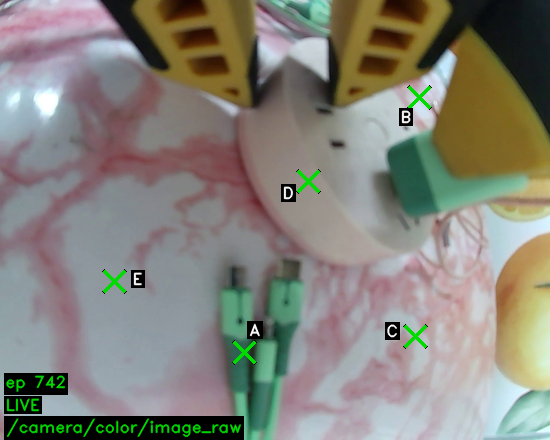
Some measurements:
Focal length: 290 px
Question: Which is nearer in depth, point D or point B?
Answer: point D

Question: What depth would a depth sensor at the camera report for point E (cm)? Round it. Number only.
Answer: 6

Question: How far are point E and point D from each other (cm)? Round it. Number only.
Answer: 6

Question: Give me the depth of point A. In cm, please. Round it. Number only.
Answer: 8

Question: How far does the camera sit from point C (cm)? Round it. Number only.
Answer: 15

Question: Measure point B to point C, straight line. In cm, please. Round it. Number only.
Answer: 26

